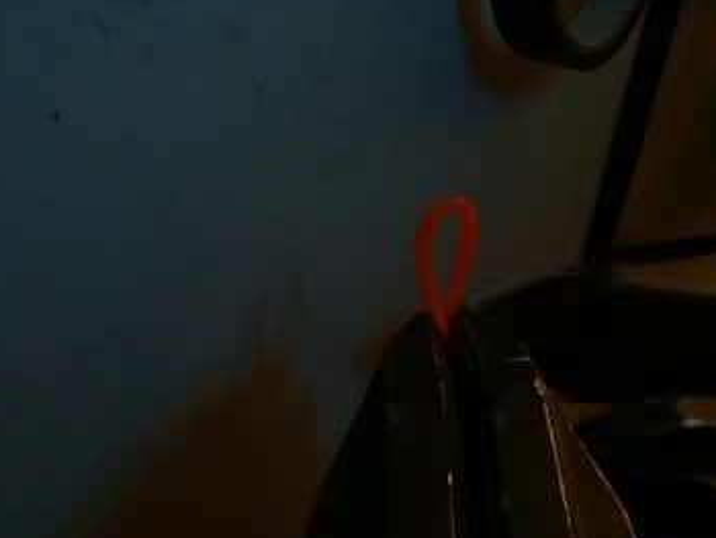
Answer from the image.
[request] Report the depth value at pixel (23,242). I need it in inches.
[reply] Around 4.3 in
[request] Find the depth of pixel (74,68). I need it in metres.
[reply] Around 0.104 m
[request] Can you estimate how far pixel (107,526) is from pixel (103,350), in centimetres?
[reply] Around 3.7 cm
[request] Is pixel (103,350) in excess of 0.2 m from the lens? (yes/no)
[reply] No
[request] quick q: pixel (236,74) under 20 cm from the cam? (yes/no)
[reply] Yes
